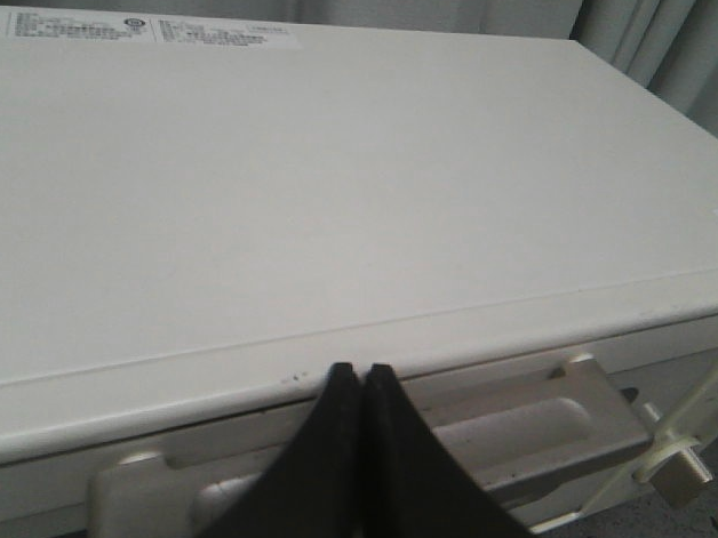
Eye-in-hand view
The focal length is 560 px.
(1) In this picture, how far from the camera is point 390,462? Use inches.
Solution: 3.1 in
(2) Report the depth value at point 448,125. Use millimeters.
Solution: 230 mm
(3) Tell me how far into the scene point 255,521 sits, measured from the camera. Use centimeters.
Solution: 6.5 cm
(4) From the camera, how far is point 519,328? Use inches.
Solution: 5.3 in
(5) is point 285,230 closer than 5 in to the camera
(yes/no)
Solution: no
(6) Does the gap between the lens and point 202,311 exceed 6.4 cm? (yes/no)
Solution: yes
